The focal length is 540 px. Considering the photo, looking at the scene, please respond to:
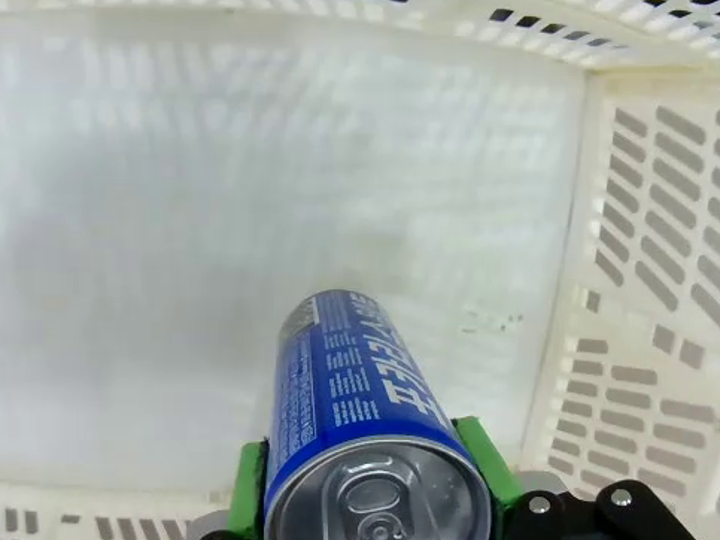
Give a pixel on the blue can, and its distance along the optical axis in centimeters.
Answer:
(361, 439), 10.8 centimeters

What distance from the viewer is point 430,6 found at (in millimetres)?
181

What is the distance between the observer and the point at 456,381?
0.278 metres

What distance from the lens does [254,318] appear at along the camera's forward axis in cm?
24.5

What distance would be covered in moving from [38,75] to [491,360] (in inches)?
10.32

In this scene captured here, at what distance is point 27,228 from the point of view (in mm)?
210

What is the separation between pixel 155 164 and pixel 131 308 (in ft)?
0.216

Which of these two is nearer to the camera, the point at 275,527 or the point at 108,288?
the point at 275,527

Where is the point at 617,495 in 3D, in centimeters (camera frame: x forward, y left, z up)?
(9.9, -5.6, -4.8)

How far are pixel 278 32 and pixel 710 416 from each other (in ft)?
0.780

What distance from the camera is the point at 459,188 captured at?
252 mm

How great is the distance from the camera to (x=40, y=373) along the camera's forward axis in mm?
226

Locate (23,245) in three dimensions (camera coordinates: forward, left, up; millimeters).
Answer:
(211, 152, 12)

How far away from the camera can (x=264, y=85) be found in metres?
0.220

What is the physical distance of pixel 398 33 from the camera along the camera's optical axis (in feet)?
0.744

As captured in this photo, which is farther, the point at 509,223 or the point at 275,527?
the point at 509,223

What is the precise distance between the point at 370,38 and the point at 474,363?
0.170 metres

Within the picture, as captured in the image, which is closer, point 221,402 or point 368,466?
point 368,466
